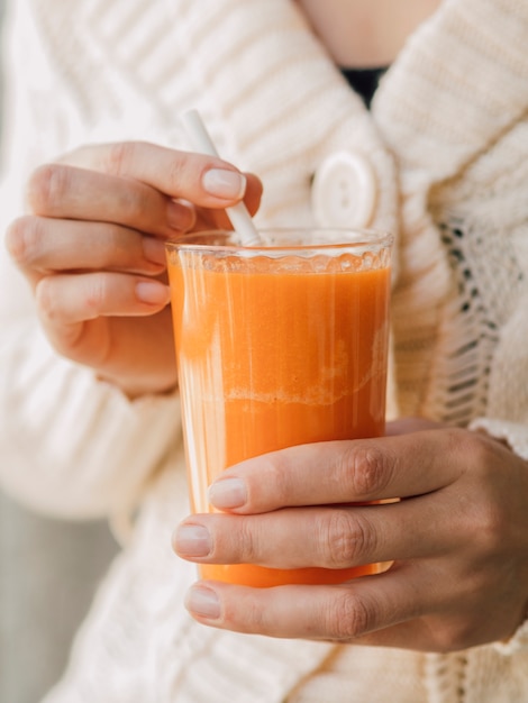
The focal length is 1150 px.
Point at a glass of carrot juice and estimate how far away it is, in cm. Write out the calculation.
Location: (279, 356)
Endpoints: (245, 582), (299, 228)
Apparent size = √((299 - 245)² + (582 - 228)²) = 358 px
Real size ≈ 12.0 cm
Distance from the camera = focal length × real size / apparent size = 1150 × 12.0 / 358 = 38.5 cm
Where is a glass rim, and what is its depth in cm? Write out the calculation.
Location: (284, 246)
Endpoints: (165, 244), (392, 237)
Apparent size = √((392 - 165)² + (244 - 237)²) = 227 px
Real size ≈ 8.2 cm
Distance from the camera = focal length × real size / apparent size = 1150 × 8.2 / 227 = 41.5 cm
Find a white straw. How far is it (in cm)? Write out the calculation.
Location: (210, 149)
Endpoints: (187, 111), (254, 245)
Apparent size = √((254 - 187)² + (245 - 111)²) = 150 px
Real size ≈ 5.4 cm
Distance from the camera = focal length × real size / apparent size = 1150 × 5.4 / 150 = 41.4 cm
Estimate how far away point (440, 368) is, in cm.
48.9
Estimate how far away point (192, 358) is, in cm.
39.7
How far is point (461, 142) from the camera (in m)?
0.471
